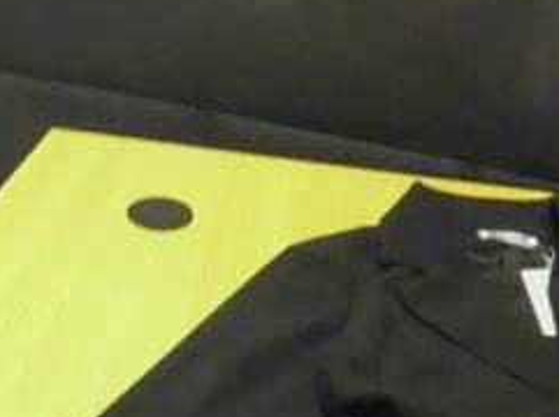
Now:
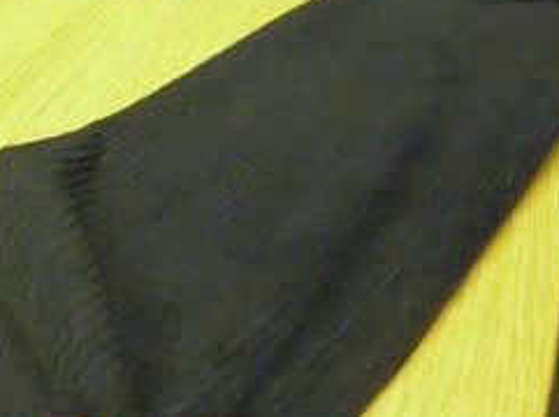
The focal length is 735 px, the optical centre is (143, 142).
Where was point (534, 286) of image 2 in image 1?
out of view
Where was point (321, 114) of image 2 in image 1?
out of view
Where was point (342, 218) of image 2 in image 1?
out of view
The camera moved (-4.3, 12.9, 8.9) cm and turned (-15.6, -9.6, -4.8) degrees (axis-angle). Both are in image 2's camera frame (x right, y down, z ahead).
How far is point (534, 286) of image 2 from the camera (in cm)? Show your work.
Same point in image 1: out of view, so can't triangulate
Depth ≈ 17.2 cm
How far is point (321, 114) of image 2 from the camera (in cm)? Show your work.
Same point in image 1: out of view, so can't triangulate
Depth ≈ 21.8 cm
